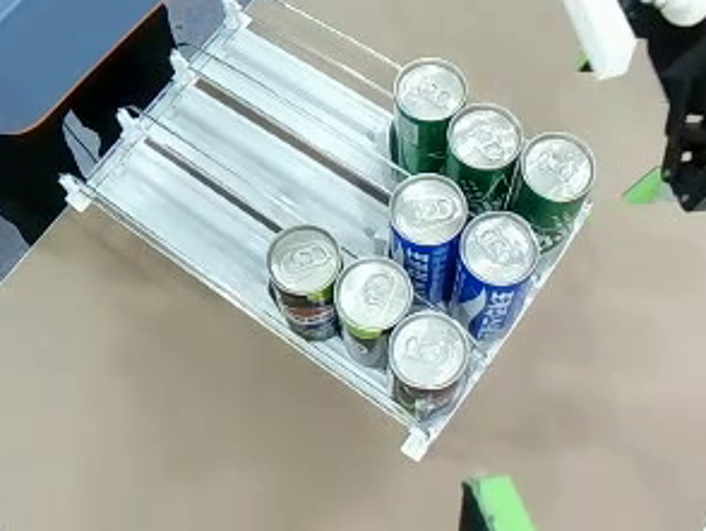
From this vantage point, how far off is point x=82, y=409, in millimeters?

672 mm

What's the depth of the lanes at x=231, y=126 in this frame, in millimeters?

749 mm

How far from the camera would you say point x=407, y=517 is, in millimeters?

636 mm

Which is the more distant of point x=18, y=251 and point x=366, y=467?

point x=18, y=251

What's the distance from my viewpoint to point x=183, y=255, in millimeters?

708 mm

How far is point x=58, y=491 from me, looking through this camera, in millimeters?

650 mm

